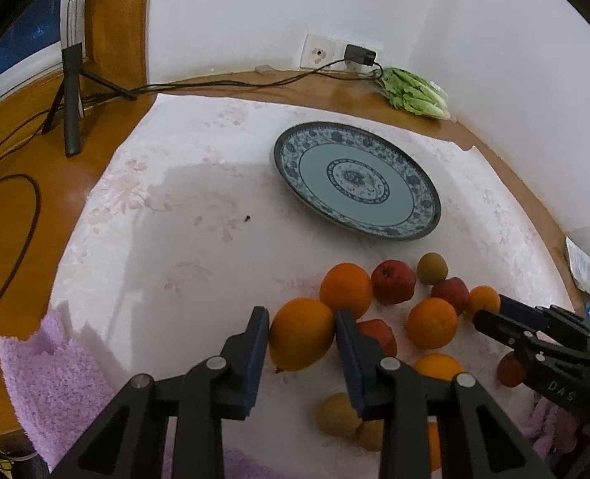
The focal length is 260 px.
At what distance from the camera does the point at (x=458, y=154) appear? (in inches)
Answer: I'd estimate 15.2 in.
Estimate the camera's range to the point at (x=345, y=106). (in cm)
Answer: Estimated at 40.0 cm.
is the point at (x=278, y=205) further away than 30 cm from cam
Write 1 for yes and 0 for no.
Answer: 0
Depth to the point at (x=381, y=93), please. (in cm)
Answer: About 46.7 cm from the camera.
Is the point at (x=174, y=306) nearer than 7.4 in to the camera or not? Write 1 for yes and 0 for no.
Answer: 1
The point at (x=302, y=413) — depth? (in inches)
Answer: It's about 4.6 in away.
